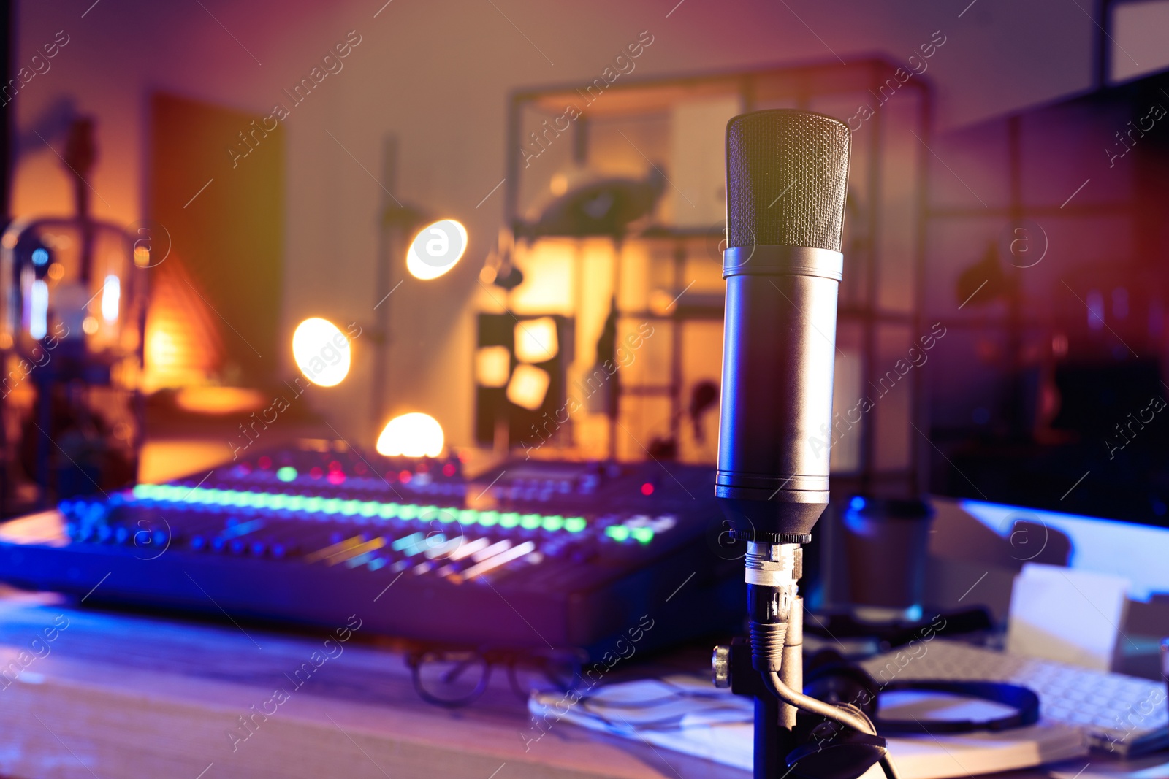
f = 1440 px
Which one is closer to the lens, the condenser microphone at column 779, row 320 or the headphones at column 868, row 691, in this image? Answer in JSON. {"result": "condenser microphone"}
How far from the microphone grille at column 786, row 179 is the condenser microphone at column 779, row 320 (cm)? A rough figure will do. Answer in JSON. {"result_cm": 7}
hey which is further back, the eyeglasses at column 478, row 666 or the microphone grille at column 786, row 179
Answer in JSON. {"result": "eyeglasses"}
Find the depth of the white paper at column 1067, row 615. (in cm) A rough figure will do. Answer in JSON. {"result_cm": 112}
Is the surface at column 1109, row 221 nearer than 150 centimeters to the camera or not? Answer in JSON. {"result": true}
